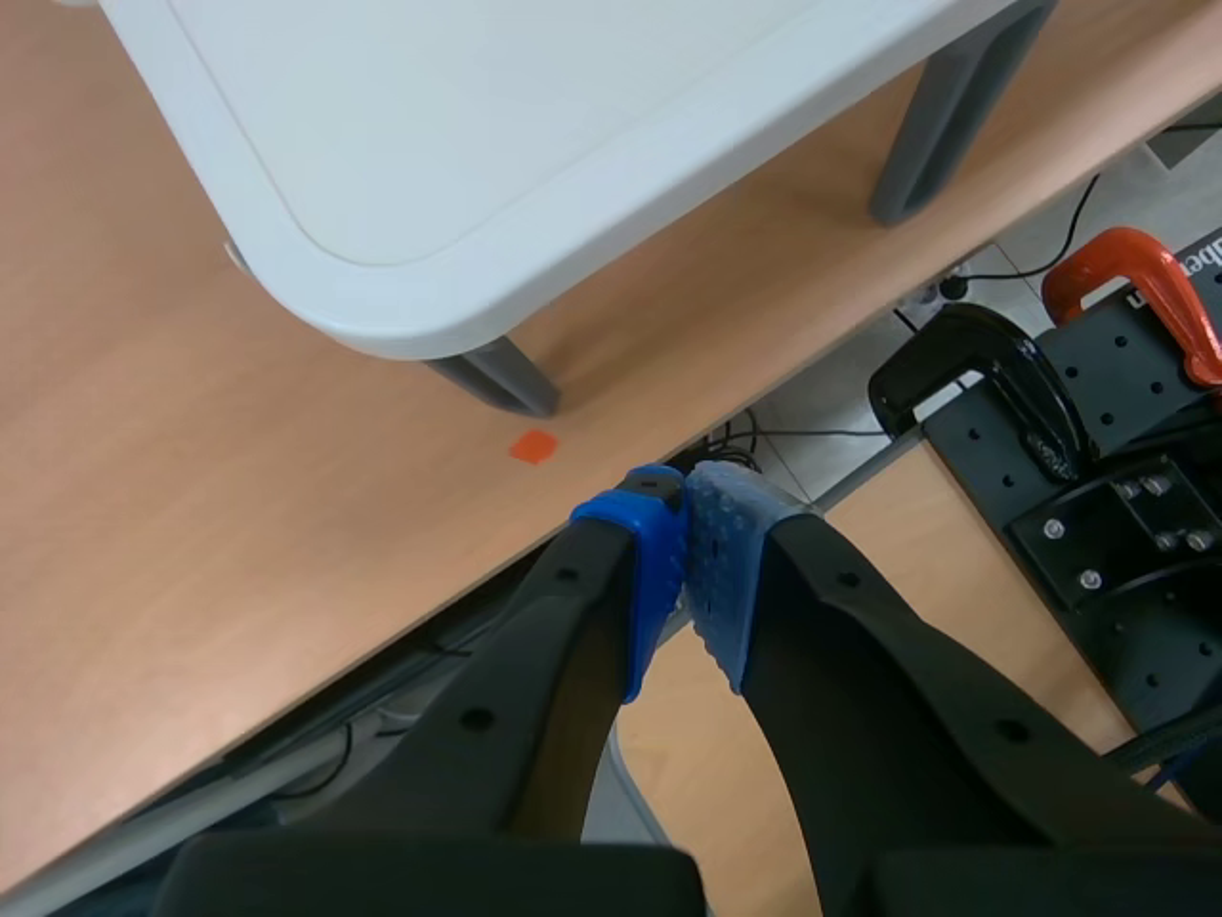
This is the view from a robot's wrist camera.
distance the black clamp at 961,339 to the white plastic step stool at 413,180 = 12.5 inches.
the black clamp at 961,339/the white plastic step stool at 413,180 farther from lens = The black clamp.
